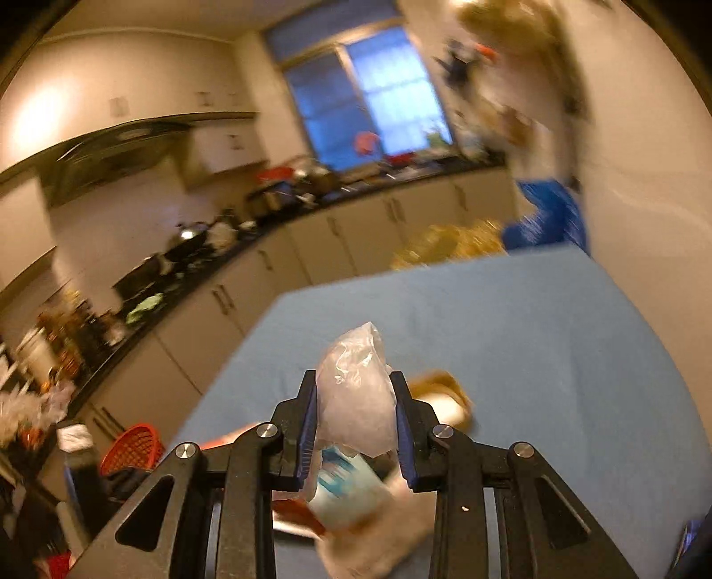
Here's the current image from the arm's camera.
**From where this photo was taken, how far away is point (523, 139), in m?**
0.762 m.

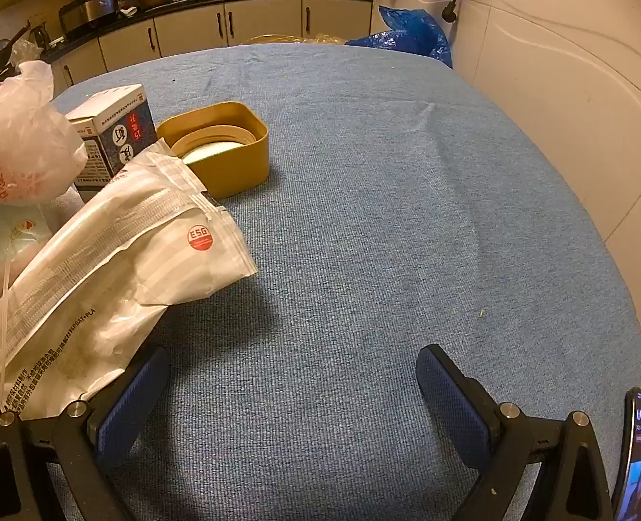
**From where this photo was taken, how far away is point (488, 75), in m?**
0.437 m.

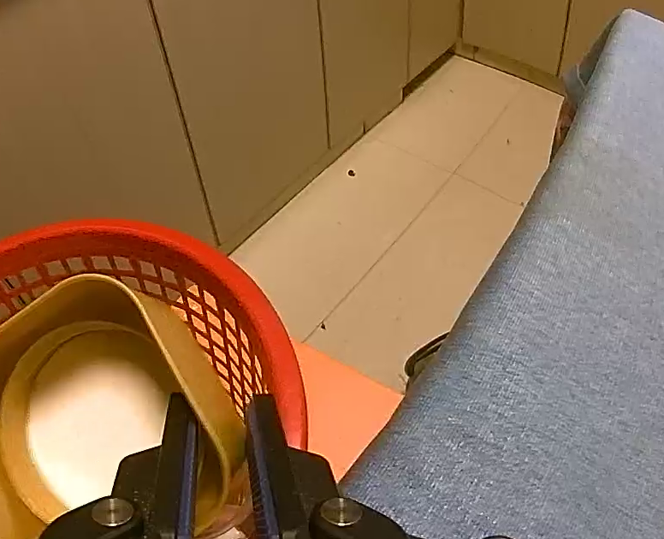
**From where this photo was taken, how far away is point (246, 189), in m?**
1.075 m.

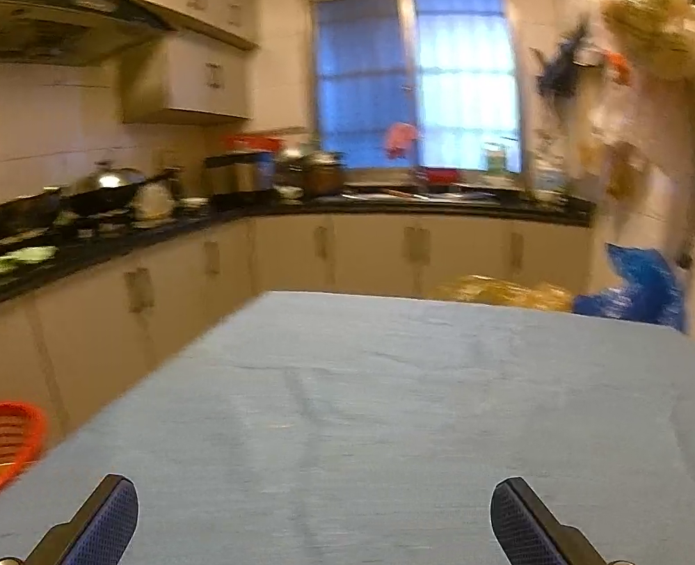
**From where this photo was taken, how far away is point (666, 457), in m?**
0.268 m.

